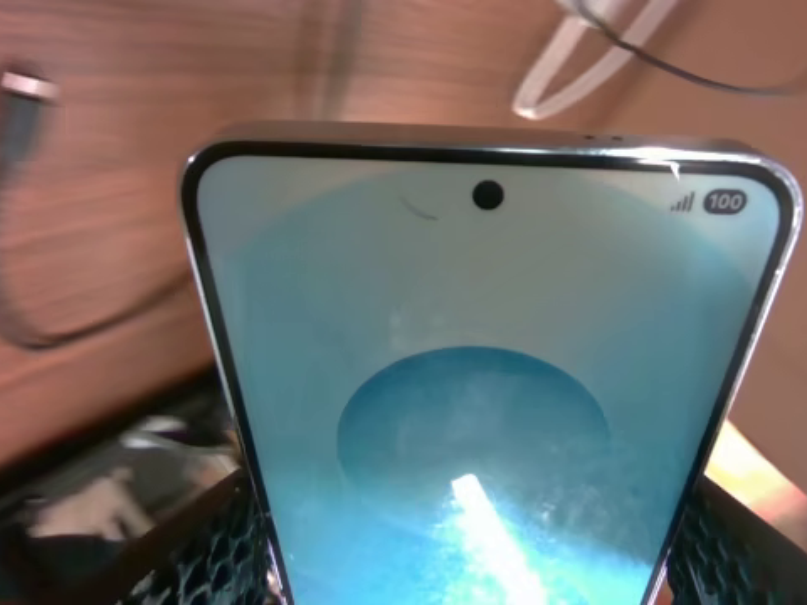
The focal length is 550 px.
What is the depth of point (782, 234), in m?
0.06
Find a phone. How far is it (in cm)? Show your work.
Location: (490, 291)
Endpoints: (219, 363), (745, 363)
Size in the image = 745 - 219 = 526 px
Real size ~ 7.2 cm
Depth = focal length * real size / size in the image = 550 * 7.2 / 526 = 7.5 cm
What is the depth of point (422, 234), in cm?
6.5
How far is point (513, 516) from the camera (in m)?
0.09
